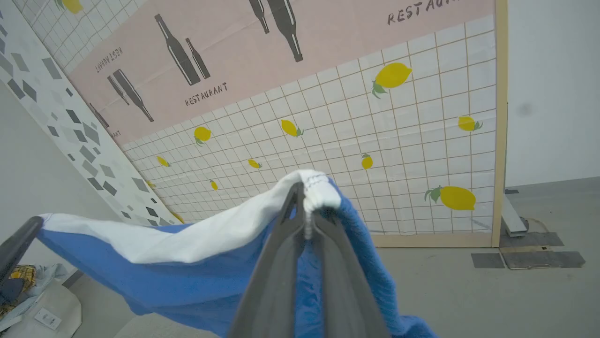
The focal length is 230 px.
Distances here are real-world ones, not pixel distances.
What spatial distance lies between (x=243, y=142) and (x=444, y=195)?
591mm

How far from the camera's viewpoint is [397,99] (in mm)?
516

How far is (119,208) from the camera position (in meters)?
1.290

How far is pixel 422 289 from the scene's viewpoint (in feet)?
2.067

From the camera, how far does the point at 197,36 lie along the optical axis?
1.914 feet

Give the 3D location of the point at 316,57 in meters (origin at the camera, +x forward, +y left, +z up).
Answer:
(0.523, -0.039, 0.252)

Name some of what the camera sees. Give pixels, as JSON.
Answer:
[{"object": "garment", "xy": [188, 276]}]

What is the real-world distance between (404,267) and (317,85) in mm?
594

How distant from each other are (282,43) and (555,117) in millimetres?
729

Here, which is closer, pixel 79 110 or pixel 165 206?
pixel 79 110

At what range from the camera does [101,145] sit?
99.6cm

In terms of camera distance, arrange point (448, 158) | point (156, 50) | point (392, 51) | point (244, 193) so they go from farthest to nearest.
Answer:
point (244, 193), point (156, 50), point (448, 158), point (392, 51)

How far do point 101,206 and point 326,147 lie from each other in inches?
69.40

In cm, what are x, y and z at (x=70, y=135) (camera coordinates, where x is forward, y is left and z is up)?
(104.0, 106.7, 15.4)

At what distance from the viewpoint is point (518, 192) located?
2.369ft

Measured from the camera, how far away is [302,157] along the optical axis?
0.692 metres

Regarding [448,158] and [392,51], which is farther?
[448,158]

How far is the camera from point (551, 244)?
0.584m
